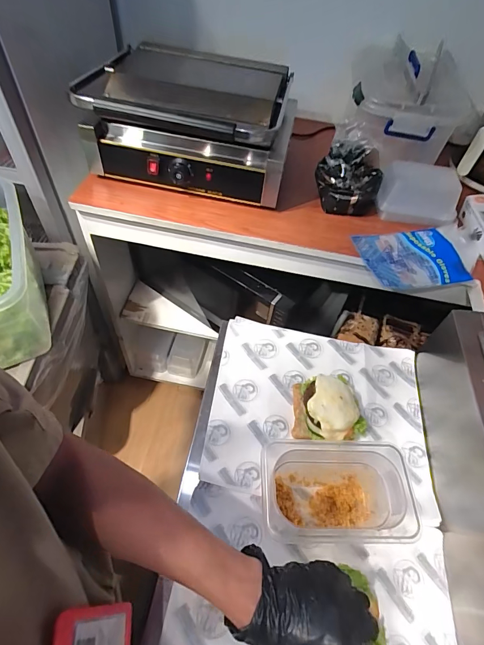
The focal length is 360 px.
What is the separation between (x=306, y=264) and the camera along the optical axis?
814mm

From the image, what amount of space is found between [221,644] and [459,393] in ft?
1.761

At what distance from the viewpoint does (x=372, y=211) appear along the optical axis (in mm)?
819

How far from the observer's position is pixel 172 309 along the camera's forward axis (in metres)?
1.165

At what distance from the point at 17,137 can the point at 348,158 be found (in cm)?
70.0

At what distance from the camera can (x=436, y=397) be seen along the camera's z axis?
64.2cm

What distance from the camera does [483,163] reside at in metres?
0.893

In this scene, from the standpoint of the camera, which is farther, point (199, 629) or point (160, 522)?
point (199, 629)

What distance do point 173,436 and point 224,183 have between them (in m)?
1.037

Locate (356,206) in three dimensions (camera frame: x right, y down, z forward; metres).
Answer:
(0.254, -0.258, 0.800)

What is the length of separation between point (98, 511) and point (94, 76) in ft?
2.917

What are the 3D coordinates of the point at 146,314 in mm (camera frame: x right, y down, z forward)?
(-309, -27, 1164)

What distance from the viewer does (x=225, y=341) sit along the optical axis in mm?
674

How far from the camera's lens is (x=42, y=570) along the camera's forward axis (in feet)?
0.903

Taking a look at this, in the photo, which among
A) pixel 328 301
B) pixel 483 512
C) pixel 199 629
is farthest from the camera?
pixel 328 301

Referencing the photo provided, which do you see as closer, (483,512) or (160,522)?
(160,522)

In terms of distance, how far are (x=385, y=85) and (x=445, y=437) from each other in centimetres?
83.4

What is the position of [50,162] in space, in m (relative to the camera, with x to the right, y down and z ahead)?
(-0.454, -0.379, 0.854)

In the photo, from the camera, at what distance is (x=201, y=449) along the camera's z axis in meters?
0.551

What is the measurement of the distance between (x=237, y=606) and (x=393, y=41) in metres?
1.111

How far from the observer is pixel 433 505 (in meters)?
0.519

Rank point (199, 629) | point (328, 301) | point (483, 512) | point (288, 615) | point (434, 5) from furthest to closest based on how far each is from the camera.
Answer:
point (328, 301), point (434, 5), point (483, 512), point (199, 629), point (288, 615)

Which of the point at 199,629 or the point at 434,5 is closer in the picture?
the point at 199,629
